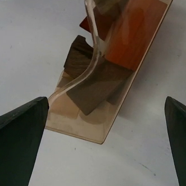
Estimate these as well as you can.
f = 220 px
jaw tips to the wood blocks at x=135, y=30 forward along the gripper's axis (inches) ... 2.2
the wood blocks at x=135, y=30 lateral position vs fingertips (inches) ... right: 0.8
